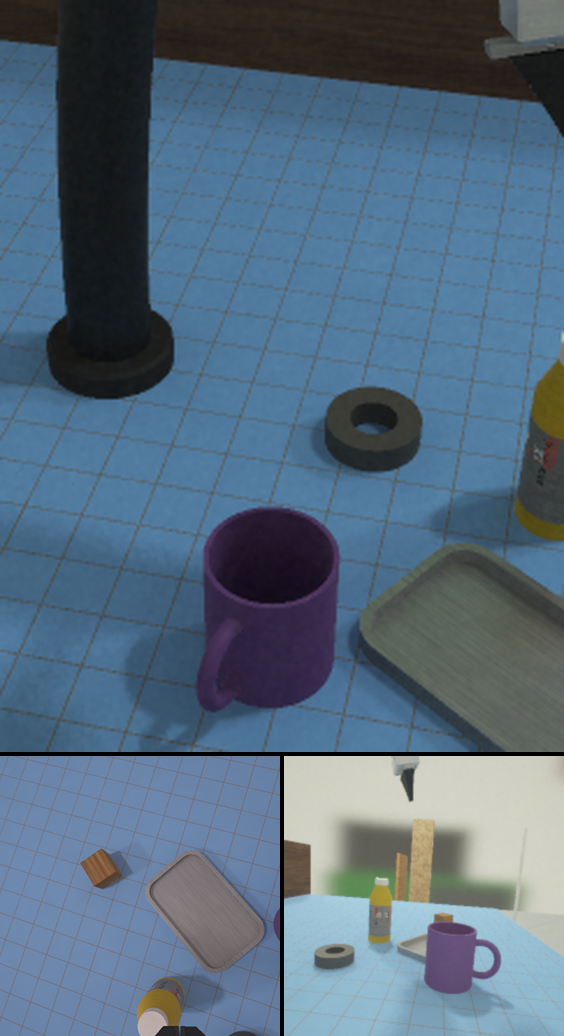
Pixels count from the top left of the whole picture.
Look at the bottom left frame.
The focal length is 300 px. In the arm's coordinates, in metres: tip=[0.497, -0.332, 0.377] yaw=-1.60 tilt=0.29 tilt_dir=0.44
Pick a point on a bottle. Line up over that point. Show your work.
Bottle: at (159, 1006)
Where the gripper would land: (194, 959)
Offset right in the picture ≈ -0.034 m
Offset up in the picture ≈ -0.036 m
Picture right, in the arm's axes = (cos(yaw), sin(yaw)) = (cos(-1.60), sin(-1.60)) = (-0.029, -1.000)
Picture up, in the arm's axes = (-sin(yaw), cos(yaw)) = (1.000, -0.029)
Move = offset right × picture right + offset up × picture up = -0.034 × (-0.029, -1.000) + (-0.036) × (1.000, -0.029) = (-0.035, 0.035) m
Goal = tip + move = (0.497, -0.332) + (-0.035, 0.035) = (0.462, -0.297) m
Length of the move = √((-0.035)² + 0.035²) = 0.049 m
Lined up already (within 0.02 m)? 0.049 ≥ 0.02, so no
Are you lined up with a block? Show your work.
Block: at (101, 868)
Where the gripper would land: (194, 959)
Offset right in the picture ≈ -0.134 m
Offset up in the picture ≈ 0.129 m
Picture right, in the arm's axes = (cos(yaw), sin(yaw)) = (cos(-1.60), sin(-1.60)) = (-0.029, -1.000)
Picture up, in the arm's axes = (-sin(yaw), cos(yaw)) = (1.000, -0.029)
Move = offset right × picture right + offset up × picture up = -0.134 × (-0.029, -1.000) + 0.129 × (1.000, -0.029) = (0.133, 0.130) m
Goal = tip + move = (0.497, -0.332) + (0.133, 0.130) = (0.630, -0.202) m
Length of the move = √(0.133² + 0.130²) = 0.186 m
Lined up (within 0.02 m)? 0.186 ≥ 0.02, so no
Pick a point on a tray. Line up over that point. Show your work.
Tray: at (204, 911)
Where the gripper would land: (194, 959)
Offset right in the picture ≈ 0.015 m
Offset up in the picture ≈ 0.071 m
Picture right, in the arm's axes = (cos(yaw), sin(yaw)) = (cos(-1.60), sin(-1.60)) = (-0.029, -1.000)
Picture up, in the arm's axes = (-sin(yaw), cos(yaw)) = (1.000, -0.029)
Move = offset right × picture right + offset up × picture up = 0.015 × (-0.029, -1.000) + 0.071 × (1.000, -0.029) = (0.071, -0.017) m
Goal = tip + move = (0.497, -0.332) + (0.071, -0.017) = (0.568, -0.349) m
Length of the move = √(0.071² + (-0.017)²) = 0.073 m
Lined up already (within 0.02 m)? 0.073 ≥ 0.02, so no
